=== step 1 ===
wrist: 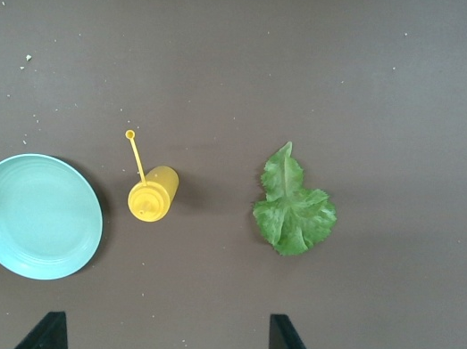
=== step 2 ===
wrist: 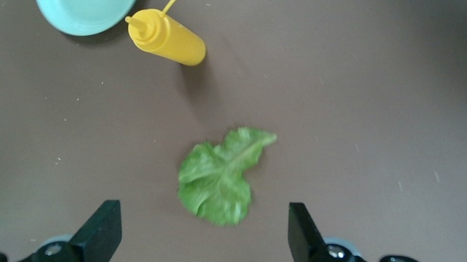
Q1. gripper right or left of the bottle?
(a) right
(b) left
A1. a

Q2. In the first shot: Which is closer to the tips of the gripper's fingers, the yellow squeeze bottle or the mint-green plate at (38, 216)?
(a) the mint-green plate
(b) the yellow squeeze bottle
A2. b

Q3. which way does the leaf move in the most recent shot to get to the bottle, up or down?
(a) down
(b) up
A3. b

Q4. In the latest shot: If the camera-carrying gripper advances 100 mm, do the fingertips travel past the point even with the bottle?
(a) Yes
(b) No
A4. b

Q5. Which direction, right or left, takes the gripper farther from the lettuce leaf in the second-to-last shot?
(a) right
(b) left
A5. b

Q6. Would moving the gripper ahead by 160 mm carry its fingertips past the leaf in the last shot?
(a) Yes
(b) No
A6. b

